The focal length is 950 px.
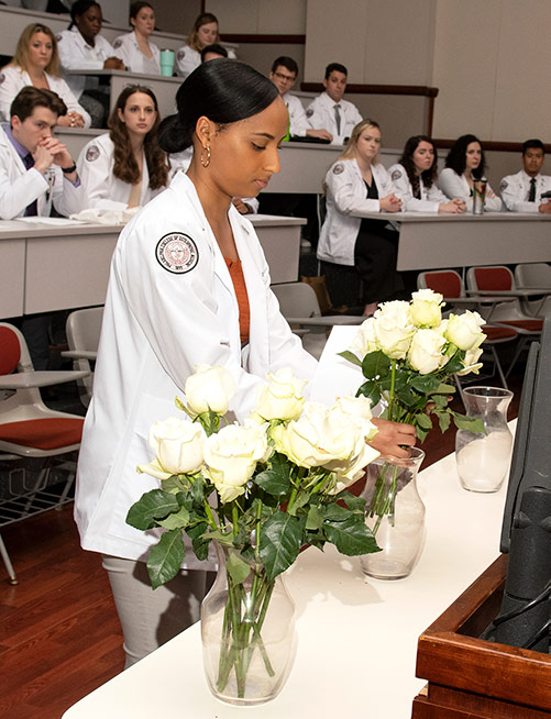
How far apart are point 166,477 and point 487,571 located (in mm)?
331

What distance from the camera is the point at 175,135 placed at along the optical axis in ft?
5.17

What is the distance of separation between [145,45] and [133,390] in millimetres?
7353

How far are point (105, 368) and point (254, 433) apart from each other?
69cm

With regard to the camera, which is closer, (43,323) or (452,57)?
(43,323)

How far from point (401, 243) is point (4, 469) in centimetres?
283

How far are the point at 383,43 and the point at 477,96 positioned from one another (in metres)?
1.06

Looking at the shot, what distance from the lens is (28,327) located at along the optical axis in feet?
12.9

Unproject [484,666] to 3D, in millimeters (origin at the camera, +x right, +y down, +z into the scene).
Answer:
(163, 240, 745)

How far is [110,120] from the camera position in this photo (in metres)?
4.91

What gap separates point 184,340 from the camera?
1.37m

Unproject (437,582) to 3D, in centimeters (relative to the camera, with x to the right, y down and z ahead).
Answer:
(22, 30, 128)

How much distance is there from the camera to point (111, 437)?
1.46 meters

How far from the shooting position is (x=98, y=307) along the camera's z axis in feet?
11.2

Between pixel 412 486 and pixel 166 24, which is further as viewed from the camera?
pixel 166 24

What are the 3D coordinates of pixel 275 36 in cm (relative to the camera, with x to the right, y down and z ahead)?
(0, -338, 997)

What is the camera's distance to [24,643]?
97.2 inches

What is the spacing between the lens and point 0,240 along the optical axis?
11.0ft

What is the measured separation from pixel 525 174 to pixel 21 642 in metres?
6.62

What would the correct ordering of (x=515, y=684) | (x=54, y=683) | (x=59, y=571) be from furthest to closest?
(x=59, y=571), (x=54, y=683), (x=515, y=684)

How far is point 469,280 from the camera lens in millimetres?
5668

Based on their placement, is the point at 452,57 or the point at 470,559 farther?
the point at 452,57

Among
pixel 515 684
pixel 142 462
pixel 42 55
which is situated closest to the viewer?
pixel 515 684
